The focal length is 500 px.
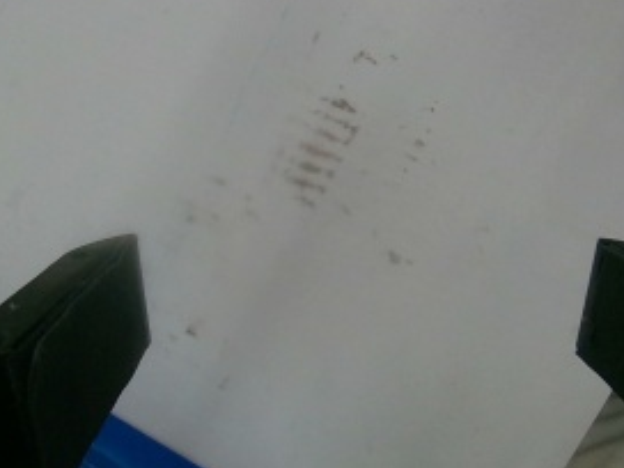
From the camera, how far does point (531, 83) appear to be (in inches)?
12.30

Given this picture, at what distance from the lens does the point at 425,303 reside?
323 mm

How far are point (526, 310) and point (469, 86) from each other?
5.82 inches

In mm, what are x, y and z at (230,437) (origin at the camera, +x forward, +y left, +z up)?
(337, 56, -139)

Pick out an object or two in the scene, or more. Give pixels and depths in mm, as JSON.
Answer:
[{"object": "smudges", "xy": [320, 147], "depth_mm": 325}, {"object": "board", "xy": [170, 104], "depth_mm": 333}]

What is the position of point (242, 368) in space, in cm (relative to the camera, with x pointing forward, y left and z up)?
(33.4, 4.7, -9.1)

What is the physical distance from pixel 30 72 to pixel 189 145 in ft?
0.404

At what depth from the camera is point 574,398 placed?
1.039 ft

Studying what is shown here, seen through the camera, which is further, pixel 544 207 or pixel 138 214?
pixel 138 214

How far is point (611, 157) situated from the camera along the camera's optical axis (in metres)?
0.310

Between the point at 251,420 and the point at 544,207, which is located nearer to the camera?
the point at 544,207

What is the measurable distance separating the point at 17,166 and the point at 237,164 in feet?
0.512

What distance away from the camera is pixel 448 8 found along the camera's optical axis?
0.315m

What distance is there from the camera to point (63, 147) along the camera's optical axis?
1.118ft

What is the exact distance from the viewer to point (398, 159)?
321mm

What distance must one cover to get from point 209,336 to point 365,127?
0.567 ft

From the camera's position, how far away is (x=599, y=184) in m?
0.311
